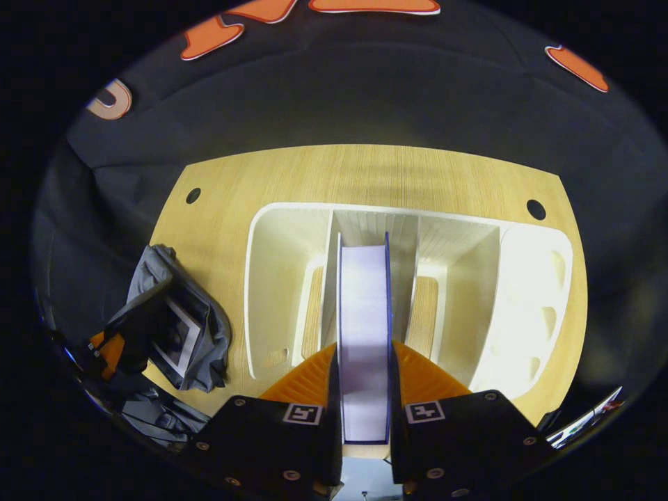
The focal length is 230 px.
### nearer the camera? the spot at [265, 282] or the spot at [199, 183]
the spot at [265, 282]

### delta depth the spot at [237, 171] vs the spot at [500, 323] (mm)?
360 mm

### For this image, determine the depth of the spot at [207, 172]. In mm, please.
558 mm

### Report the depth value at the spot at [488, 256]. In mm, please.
189 mm

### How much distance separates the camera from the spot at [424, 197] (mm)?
393 mm

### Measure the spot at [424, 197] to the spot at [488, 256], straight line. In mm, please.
238 mm

